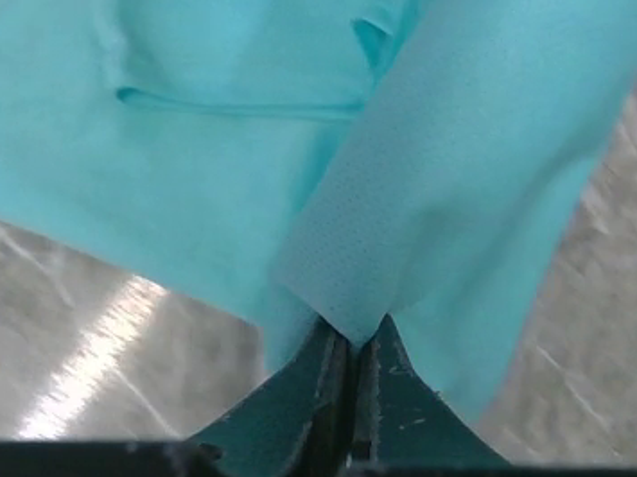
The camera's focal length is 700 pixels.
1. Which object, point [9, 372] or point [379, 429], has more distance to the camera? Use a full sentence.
Comparing point [9, 372] with point [379, 429], the object at greater depth is point [9, 372].
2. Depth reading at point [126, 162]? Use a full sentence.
The distance between the camera and point [126, 162] comes out to 0.249 meters.
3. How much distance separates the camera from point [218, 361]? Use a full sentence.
The distance between the camera and point [218, 361] comes out to 0.254 meters.
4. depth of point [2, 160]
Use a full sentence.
From where the picture was taken, point [2, 160] is about 0.245 meters away.
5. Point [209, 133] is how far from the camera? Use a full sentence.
Point [209, 133] has a depth from the camera of 0.252 meters.
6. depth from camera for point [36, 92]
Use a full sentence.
Point [36, 92] lies at roughly 0.247 meters from the camera.
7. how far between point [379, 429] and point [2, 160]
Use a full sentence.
distance from point [379, 429] to point [2, 160] is roughly 0.202 meters
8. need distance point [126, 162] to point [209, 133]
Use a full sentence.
Measured in 3D, the distance from point [126, 162] to point [209, 133] is 0.030 meters.
